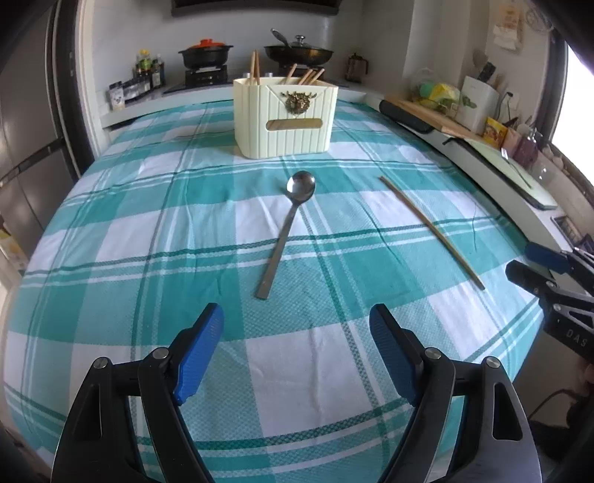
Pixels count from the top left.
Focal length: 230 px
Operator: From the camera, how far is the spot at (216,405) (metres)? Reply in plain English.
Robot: The camera is separated from the spot at (216,405) by 0.12 metres.
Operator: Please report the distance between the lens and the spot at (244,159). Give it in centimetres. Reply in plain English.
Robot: In this image, the depth of the spot at (244,159) is roughly 35 centimetres.
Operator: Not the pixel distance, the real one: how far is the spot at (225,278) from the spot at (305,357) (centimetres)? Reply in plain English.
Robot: The 3D distance between the spot at (225,278) and the spot at (305,357) comes to 10 centimetres.
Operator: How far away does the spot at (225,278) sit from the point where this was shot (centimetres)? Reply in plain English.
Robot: The spot at (225,278) sits 19 centimetres from the camera.
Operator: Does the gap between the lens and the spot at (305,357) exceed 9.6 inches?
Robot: No.
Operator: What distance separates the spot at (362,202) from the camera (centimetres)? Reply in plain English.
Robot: From where the picture was taken, the spot at (362,202) is about 29 centimetres away.
